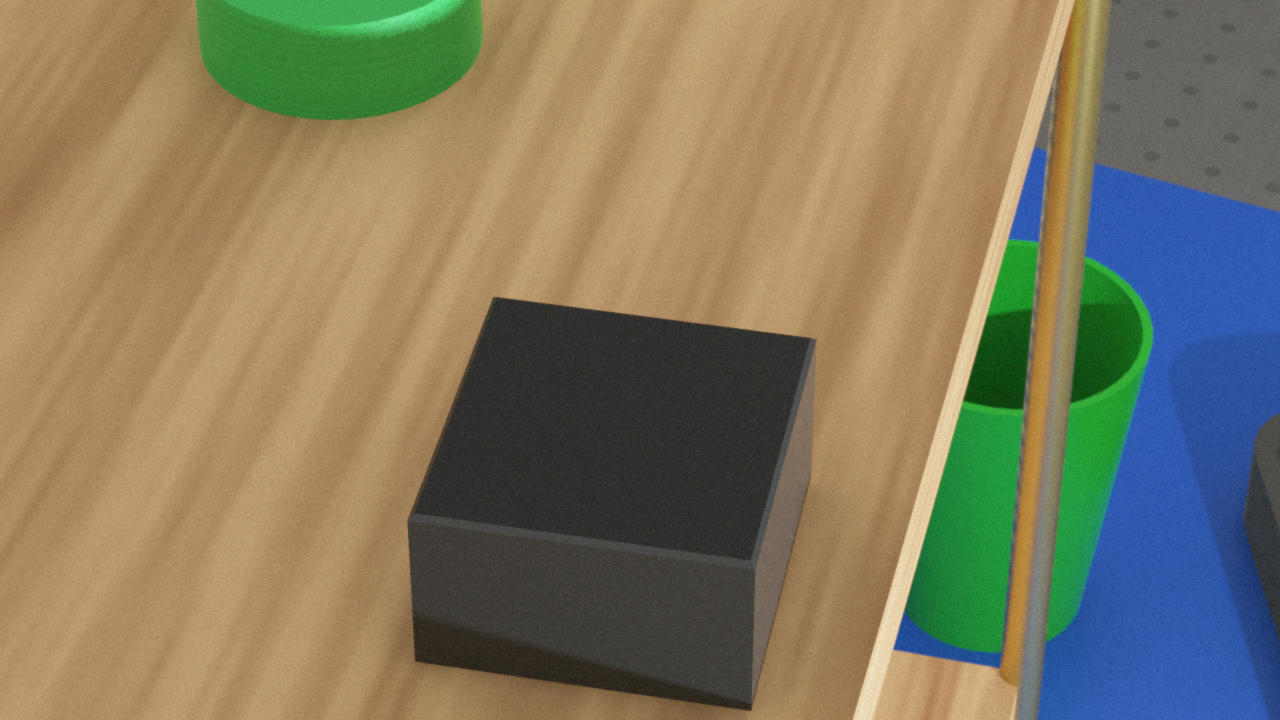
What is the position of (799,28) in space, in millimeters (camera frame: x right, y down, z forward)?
(28, -58, 614)

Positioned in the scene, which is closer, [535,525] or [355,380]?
[535,525]

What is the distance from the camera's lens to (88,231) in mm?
569

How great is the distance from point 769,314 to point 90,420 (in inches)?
4.19

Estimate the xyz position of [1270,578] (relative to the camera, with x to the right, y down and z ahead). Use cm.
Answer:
(20.3, 7.0, 113.8)

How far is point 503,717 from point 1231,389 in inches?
30.55

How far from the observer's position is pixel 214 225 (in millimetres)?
570

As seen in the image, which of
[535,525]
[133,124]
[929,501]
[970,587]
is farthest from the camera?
[970,587]

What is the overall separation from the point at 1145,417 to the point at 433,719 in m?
0.759

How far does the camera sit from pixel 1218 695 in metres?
1.111

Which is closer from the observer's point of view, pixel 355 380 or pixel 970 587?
pixel 355 380

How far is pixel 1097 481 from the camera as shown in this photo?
1083mm

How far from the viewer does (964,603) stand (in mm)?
1111

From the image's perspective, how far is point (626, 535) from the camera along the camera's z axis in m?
0.472

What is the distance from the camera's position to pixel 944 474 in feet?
3.520

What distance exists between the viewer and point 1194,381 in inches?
48.42

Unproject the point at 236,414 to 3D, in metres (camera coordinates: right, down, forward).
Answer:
(-0.061, 0.008, 0.534)

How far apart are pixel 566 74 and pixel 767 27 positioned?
0.038 meters

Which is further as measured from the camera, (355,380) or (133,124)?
(133,124)

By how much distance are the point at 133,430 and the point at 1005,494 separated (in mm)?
572

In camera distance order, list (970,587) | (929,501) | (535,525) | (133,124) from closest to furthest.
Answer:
(535,525) → (929,501) → (133,124) → (970,587)

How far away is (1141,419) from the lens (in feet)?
3.983
